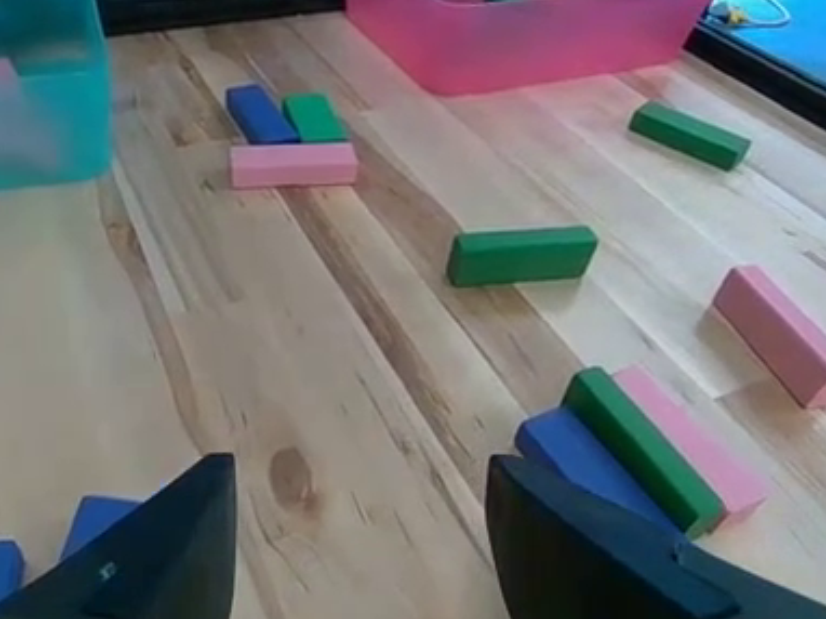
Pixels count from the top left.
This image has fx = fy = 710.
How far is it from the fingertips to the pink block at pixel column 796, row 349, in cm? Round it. 30cm.
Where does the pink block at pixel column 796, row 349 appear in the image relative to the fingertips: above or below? Above.
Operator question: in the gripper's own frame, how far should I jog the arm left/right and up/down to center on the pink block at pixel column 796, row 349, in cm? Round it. Right by 21cm / down by 5cm.
